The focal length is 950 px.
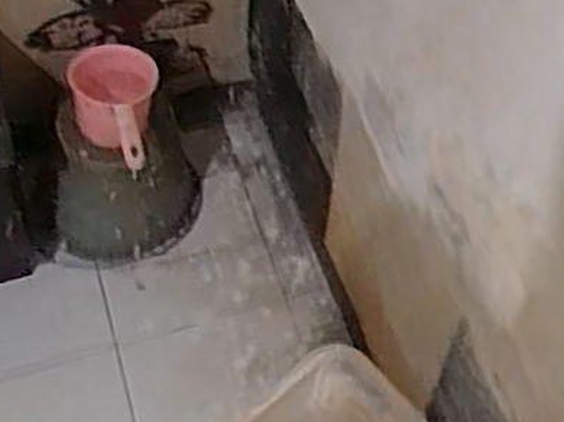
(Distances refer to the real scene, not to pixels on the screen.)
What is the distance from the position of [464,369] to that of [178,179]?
587mm

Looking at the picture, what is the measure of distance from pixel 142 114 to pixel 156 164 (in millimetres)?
82

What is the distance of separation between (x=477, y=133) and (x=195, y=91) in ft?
2.78

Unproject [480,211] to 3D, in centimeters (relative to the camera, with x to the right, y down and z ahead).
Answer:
(19.5, 0.1, 93.0)

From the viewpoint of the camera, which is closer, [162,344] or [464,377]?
[464,377]

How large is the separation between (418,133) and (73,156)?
25.57 inches

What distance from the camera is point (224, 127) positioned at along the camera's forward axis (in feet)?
5.67

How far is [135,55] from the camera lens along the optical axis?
4.908ft

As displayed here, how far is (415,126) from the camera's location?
3.380 ft

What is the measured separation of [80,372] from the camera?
1.57 meters

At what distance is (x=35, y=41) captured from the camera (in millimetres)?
1490

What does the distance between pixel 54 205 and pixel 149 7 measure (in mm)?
355

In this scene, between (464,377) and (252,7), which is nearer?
(464,377)

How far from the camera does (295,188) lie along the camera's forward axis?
5.923 feet

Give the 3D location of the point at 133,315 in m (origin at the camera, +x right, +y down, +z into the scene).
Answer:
(-0.242, 0.169, 1.598)

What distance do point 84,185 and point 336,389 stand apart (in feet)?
3.37

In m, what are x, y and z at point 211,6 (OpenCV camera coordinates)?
(-0.120, -0.348, 1.604)

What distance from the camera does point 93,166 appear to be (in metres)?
1.49

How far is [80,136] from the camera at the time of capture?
146.9 cm

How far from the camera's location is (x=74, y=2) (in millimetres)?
1485
